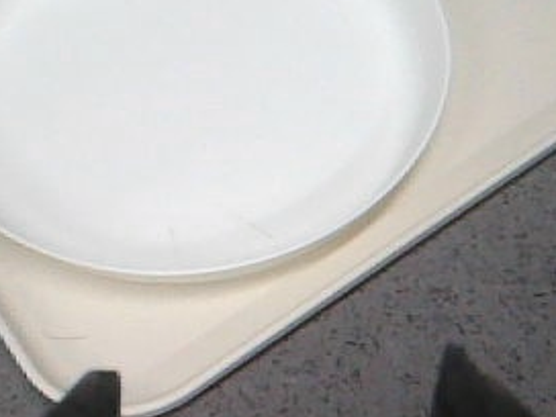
Seen from the camera, the spot at <7, 184> lies at a depth of 33.5 cm.
Seen from the camera, the spot at <135, 356> lies at a depth of 30.5 cm.
Seen from the camera, the spot at <350, 297> lies at a depth of 31.6 cm.
Seen from the camera, the spot at <552, 297> lies at a depth of 31.4 cm.
Seen from the camera, the spot at <436, 123> lies at a depth of 33.3 cm.
Seen from the camera, the spot at <364, 242> lies at a depth of 32.4 cm.
In the real scene, the spot at <7, 184> and the spot at <135, 356> are separated by 7.7 cm, point to point.
Measured from the camera, the spot at <195, 168> is 34.0 cm away.
